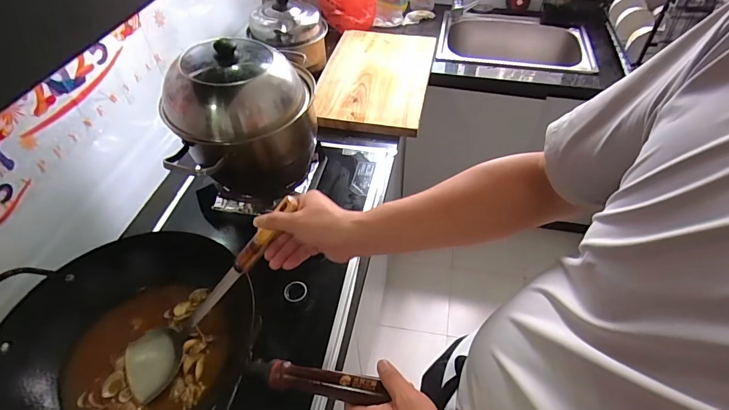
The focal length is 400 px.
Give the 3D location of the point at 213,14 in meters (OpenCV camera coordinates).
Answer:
(-0.456, -0.582, 1.242)

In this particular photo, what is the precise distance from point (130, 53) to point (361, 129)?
54.5cm

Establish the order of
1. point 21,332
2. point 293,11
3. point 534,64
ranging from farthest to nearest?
point 534,64 → point 293,11 → point 21,332

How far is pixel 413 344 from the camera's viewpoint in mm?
1496

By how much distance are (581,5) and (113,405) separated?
70.09 inches

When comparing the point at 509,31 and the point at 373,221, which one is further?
the point at 509,31

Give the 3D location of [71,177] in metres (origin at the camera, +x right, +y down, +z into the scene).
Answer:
(-0.521, -0.049, 0.740)

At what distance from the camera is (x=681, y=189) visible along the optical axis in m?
0.216

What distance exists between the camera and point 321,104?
1117 millimetres

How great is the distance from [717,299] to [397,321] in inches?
55.07

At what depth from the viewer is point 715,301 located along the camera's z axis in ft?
0.604

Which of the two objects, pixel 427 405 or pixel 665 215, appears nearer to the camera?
pixel 665 215

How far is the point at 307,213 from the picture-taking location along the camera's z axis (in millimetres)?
480

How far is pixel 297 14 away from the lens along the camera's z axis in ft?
3.729

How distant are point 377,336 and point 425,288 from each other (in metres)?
0.273

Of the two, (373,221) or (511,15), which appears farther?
(511,15)

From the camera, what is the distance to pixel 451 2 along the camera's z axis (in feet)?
5.479

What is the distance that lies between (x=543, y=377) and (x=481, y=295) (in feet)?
4.409

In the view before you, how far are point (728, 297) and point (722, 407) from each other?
5.0 centimetres

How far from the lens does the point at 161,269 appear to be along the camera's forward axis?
634 mm

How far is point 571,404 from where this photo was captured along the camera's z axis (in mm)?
266

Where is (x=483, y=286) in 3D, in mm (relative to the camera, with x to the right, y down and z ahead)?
(490, 332, 1595)

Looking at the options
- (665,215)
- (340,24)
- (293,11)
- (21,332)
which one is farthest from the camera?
(340,24)
